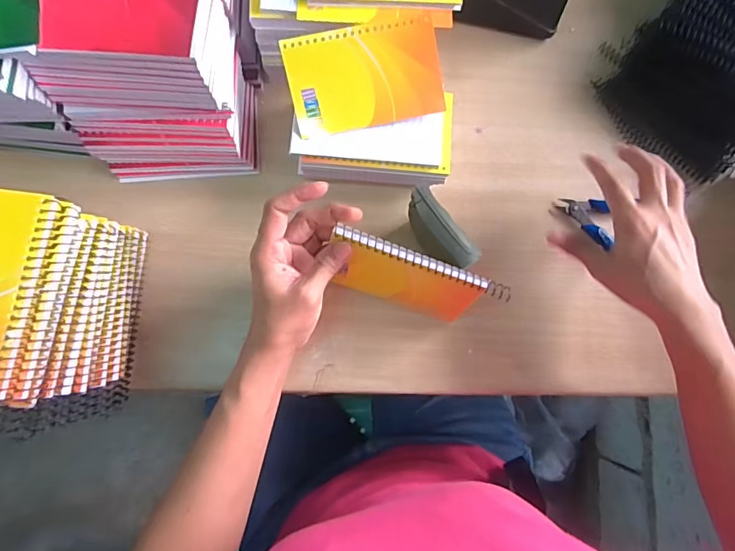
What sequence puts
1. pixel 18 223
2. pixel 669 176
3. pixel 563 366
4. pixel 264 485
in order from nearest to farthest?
pixel 18 223 < pixel 669 176 < pixel 563 366 < pixel 264 485

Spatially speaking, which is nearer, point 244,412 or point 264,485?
point 244,412

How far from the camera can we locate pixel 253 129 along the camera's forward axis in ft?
1.467

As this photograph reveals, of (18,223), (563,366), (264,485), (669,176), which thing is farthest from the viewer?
(264,485)

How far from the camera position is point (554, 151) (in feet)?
1.454

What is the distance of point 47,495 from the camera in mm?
1387

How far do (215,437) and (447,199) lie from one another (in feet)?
0.968

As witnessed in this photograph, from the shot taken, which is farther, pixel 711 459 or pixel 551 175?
pixel 551 175

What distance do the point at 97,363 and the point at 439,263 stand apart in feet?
0.908

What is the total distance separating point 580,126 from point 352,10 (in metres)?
0.255

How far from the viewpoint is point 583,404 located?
45.26 inches

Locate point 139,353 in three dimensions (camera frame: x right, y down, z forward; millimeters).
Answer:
(-202, 70, 420)

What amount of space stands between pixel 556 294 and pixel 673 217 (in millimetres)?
125

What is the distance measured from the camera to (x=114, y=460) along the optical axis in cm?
143.1

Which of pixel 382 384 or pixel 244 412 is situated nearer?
pixel 244 412

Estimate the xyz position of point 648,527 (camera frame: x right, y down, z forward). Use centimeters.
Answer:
(64.3, 57.6, 95.2)

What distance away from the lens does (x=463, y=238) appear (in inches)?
13.52

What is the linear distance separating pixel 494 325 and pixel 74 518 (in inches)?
60.52

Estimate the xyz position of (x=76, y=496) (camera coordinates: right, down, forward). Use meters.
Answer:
(-0.854, 0.655, 1.402)

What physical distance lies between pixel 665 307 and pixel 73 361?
1.445 feet

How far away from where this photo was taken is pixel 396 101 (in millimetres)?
384

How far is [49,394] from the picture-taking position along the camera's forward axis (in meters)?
0.326

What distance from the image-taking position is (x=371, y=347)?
421mm
